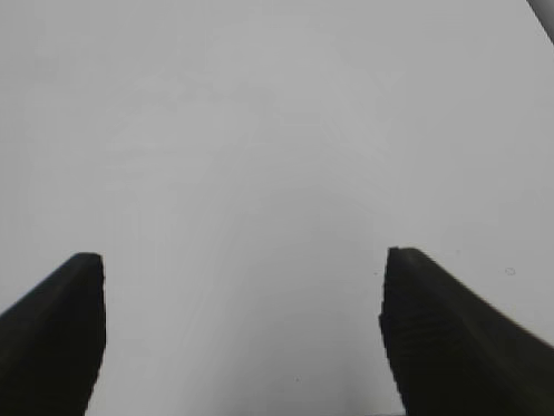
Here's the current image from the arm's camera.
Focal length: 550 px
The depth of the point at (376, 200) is 40.6 centimetres.
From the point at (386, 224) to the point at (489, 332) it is 31.1 centimetres.
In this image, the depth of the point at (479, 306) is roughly 9.5 centimetres.
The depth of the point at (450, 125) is 44.7 centimetres.
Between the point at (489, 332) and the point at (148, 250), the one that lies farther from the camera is the point at (148, 250).
